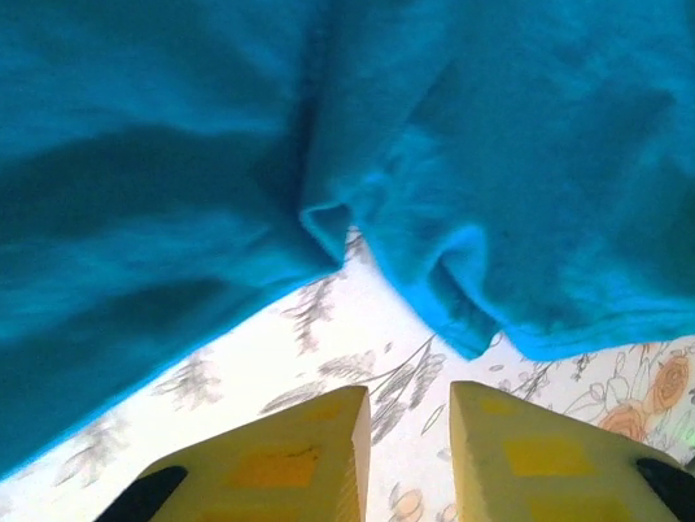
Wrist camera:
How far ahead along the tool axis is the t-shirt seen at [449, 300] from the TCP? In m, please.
about 0.049 m
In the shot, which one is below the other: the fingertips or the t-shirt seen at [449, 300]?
the fingertips
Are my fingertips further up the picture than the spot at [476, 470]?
yes
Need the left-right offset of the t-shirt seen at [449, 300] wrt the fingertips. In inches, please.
0.5 in right
